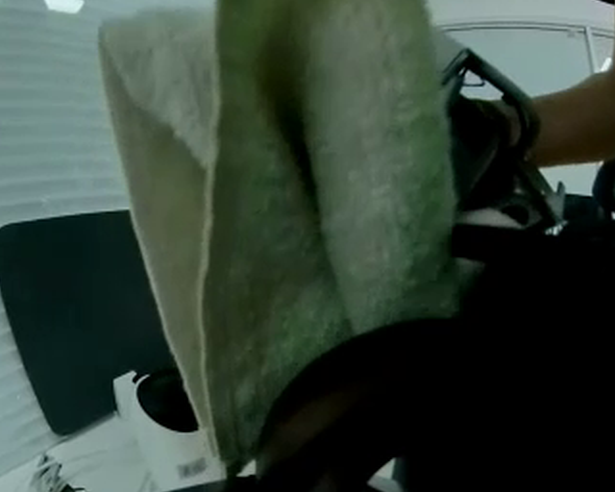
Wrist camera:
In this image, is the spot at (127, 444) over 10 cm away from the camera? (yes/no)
Yes
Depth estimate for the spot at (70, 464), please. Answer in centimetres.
19.3
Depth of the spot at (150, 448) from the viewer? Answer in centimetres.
17.0
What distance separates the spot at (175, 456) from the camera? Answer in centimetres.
17.1
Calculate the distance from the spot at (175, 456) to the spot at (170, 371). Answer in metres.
0.070
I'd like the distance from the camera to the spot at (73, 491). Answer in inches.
6.2
